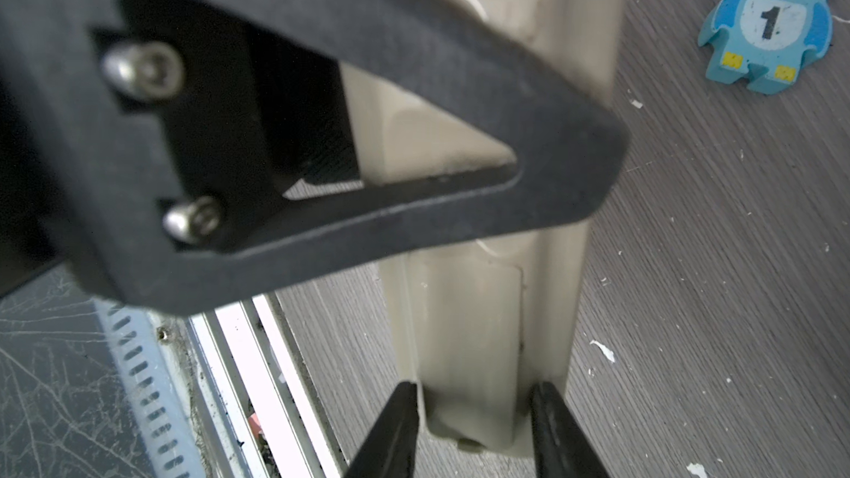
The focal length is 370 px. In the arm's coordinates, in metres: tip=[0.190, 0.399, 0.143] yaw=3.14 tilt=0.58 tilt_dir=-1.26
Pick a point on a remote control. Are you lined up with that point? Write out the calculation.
Remote control: pixel (487, 312)
Where the gripper would land: (471, 400)
Gap right in the image ≈ 0.008 m
Gap up in the image ≈ 0.025 m
Image right, in the arm's axes = (cos(yaw), sin(yaw)) = (cos(3.14), sin(3.14)) = (-1.000, 0.002)
Image up, in the arm's axes = (-sin(yaw), cos(yaw)) = (-0.002, -1.000)
Move = gap right × image right + gap up × image up = 0.008 × (-1.000, 0.002) + 0.025 × (-0.002, -1.000) = (-0.008, -0.025) m
New position = tip + move = (0.190, 0.399) + (-0.008, -0.025) = (0.182, 0.374) m
Distance to move = √((-0.008)² + (-0.025)²) = 0.026 m
Lined up (within 0.02 m)? 0.026 ≥ 0.02, so no
